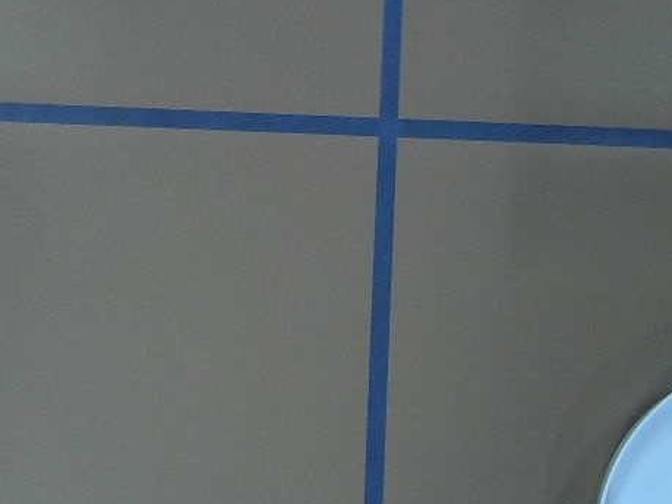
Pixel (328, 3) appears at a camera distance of 363 millimeters.
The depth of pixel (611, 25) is 370 millimeters.
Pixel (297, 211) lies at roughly 357 millimeters from the camera.
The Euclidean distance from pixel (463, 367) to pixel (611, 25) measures 196 millimeters.
